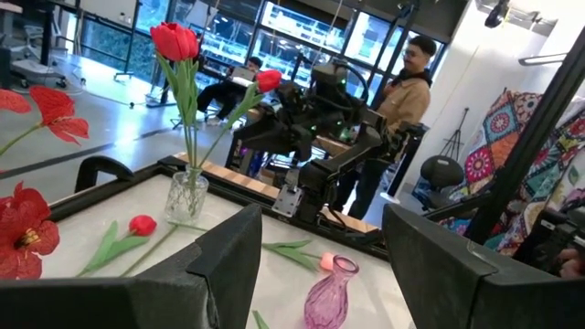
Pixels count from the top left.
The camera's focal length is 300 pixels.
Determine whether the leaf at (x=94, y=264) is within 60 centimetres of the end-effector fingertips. yes
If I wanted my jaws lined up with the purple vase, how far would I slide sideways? right: 3.0 centimetres
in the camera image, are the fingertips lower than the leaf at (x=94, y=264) no
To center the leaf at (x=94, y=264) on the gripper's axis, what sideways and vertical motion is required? left: 27.2 centimetres and down: 19.3 centimetres
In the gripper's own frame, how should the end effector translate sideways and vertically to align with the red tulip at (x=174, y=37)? left: 17.6 centimetres and up: 8.4 centimetres
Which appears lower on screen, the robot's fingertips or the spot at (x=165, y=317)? the spot at (x=165, y=317)
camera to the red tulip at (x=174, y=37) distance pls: about 39.7 centimetres
